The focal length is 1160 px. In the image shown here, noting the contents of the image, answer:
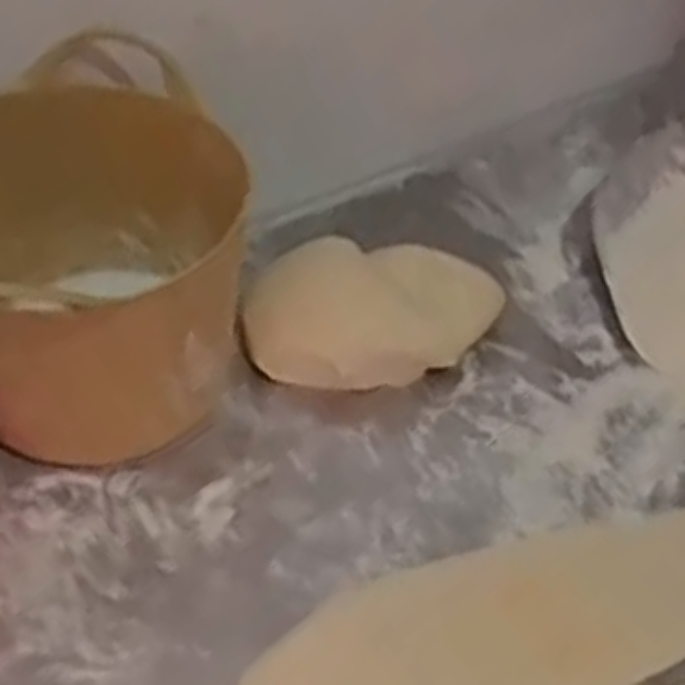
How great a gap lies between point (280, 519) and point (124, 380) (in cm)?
13.2

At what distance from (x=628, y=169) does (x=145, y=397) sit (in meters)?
0.44

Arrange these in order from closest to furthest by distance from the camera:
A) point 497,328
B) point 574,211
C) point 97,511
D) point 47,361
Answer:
1. point 47,361
2. point 97,511
3. point 497,328
4. point 574,211

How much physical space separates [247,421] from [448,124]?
358 mm

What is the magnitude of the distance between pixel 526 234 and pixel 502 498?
0.27 metres

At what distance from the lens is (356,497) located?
0.72m

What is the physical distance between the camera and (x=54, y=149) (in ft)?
2.55

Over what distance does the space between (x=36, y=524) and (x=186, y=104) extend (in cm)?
27.1

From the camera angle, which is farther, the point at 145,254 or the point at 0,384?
the point at 145,254

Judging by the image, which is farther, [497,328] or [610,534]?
[497,328]

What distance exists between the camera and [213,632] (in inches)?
25.85

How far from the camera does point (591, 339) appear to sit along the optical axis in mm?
817

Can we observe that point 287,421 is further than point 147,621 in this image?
Yes

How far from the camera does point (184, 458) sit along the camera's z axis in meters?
0.74

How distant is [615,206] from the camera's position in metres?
0.86

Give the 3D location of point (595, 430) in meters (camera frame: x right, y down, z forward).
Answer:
(0.167, 0.058, 0.756)

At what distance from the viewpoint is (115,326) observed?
631mm

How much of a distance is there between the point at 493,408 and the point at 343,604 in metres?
0.19

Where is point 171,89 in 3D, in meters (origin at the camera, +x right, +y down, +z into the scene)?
(-0.103, -0.153, 0.730)

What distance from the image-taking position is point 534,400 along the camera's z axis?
0.78m

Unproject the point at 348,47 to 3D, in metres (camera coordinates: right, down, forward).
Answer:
(0.007, -0.255, 1.030)

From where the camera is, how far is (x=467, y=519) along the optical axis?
709 mm

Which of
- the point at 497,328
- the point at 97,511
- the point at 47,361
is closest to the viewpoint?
the point at 47,361
